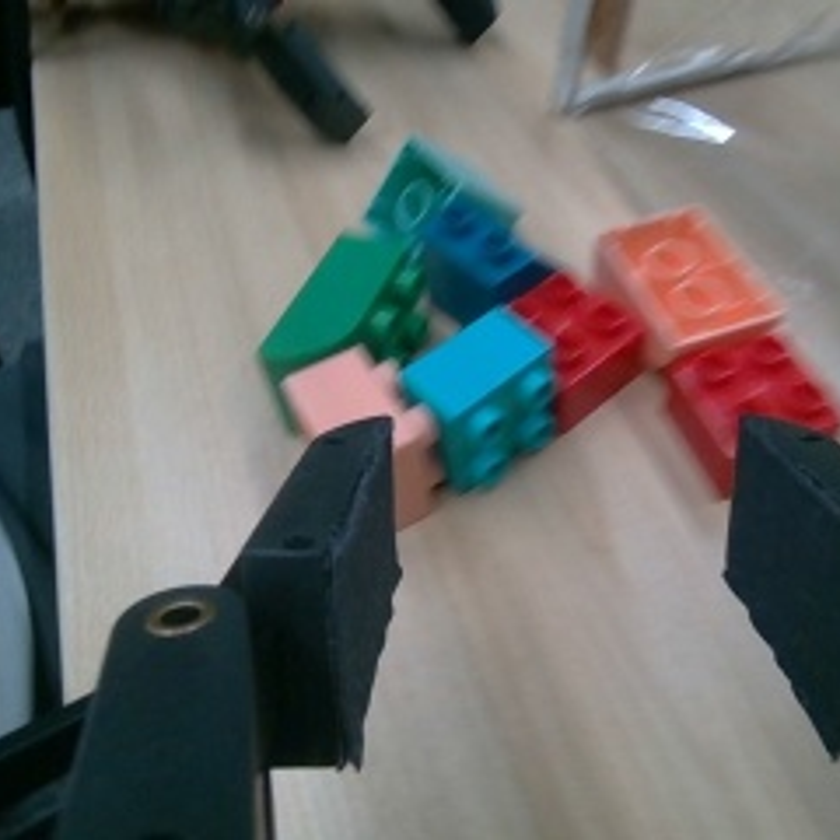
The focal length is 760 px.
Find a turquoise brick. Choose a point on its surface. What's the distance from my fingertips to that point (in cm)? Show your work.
Where the fingertips would meet: pixel (559, 464), depth: about 11.2 cm
Turquoise brick: pixel (477, 379), depth: about 17.3 cm
Forward = object depth - fingertip depth = 17.3 - 11.2 = 6.1 cm
Right of the fingertips: about -1.4 cm
Down from the fingertips: about -1.6 cm
Distance = sqrt(forward^2 + right^2 + down^2) = sqrt(6.1^2 + (-1.4)^2 + (-1.6)^2) = 6.5 cm
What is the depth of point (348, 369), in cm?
17.5
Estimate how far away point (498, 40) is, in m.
0.336
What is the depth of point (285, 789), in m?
0.150
